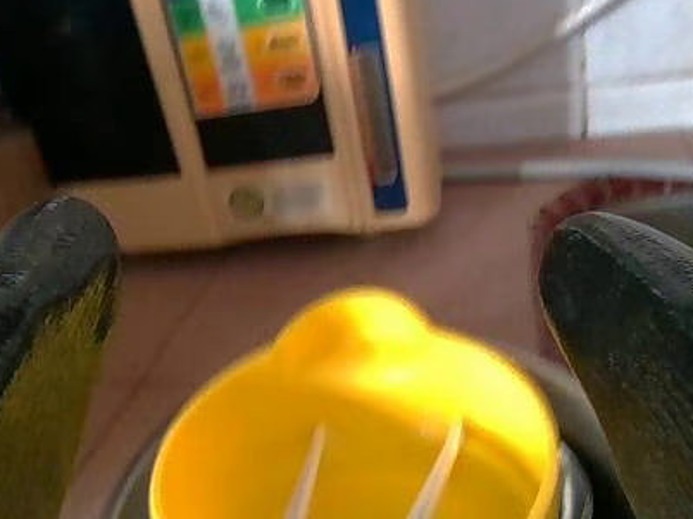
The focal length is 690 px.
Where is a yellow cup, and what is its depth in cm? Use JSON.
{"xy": [362, 369], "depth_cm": 23.5}
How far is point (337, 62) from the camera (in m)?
0.334
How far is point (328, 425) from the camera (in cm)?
22.8
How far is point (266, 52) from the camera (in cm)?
33.8
